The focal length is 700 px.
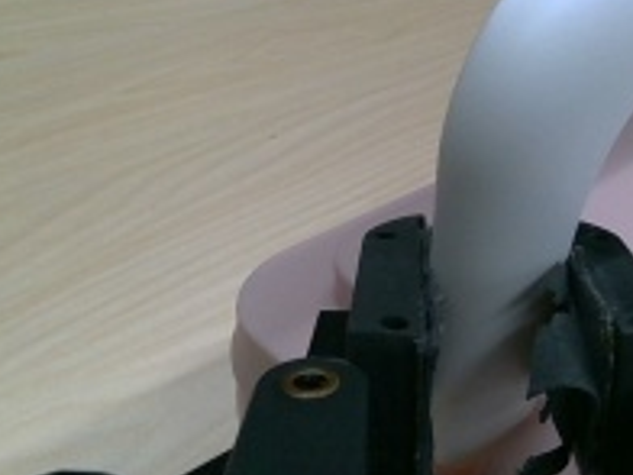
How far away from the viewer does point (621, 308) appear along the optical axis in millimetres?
76

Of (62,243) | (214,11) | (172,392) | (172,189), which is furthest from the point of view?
(214,11)

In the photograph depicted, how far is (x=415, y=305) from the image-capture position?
3.23 inches

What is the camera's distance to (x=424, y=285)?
90mm

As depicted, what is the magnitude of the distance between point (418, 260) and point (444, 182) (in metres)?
0.012

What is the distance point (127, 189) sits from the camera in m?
0.375

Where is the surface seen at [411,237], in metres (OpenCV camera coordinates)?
(0.015, 0.000, 0.105)

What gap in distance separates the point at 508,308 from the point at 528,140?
0.95 inches

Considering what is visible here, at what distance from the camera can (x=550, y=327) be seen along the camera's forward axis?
8.5 cm

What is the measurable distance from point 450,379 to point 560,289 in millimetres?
20

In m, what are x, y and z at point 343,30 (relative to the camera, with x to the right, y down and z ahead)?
(0.021, -0.145, 0.494)

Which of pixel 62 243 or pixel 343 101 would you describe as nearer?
pixel 62 243

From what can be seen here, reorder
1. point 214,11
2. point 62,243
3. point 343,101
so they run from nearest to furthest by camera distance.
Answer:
point 62,243 < point 343,101 < point 214,11

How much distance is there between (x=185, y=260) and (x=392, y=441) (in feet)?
0.920

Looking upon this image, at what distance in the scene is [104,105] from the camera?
1.355 feet

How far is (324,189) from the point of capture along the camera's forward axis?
15.50 inches

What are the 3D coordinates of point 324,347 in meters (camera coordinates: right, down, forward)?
(0.001, 0.014, 0.089)

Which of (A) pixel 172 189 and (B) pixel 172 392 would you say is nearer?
(B) pixel 172 392

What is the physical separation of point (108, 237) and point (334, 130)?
0.480 ft

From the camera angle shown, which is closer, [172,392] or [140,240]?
[172,392]

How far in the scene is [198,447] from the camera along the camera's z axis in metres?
0.292

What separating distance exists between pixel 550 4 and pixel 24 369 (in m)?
0.283

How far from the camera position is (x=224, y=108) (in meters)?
0.425
